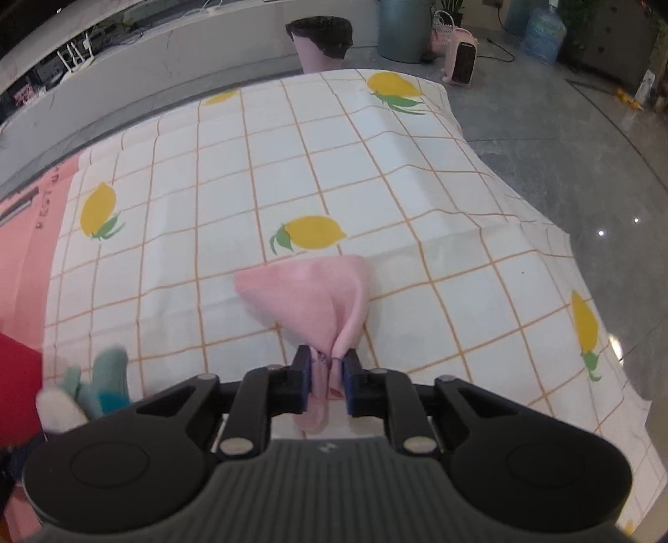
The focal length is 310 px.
- I want to know how far the lemon-print tablecloth at (x=334, y=167) is from the camera. (in millimeters) Answer in JSON.
- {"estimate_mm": 234}
- Pixel (x=464, y=111) or the pink cloth at (x=311, y=299), farther from camera? Answer in JSON.
- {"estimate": "pixel (x=464, y=111)"}
- So is pixel (x=401, y=257) further from the camera than 80 millimetres, would you say? Answer in JSON.
- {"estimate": true}
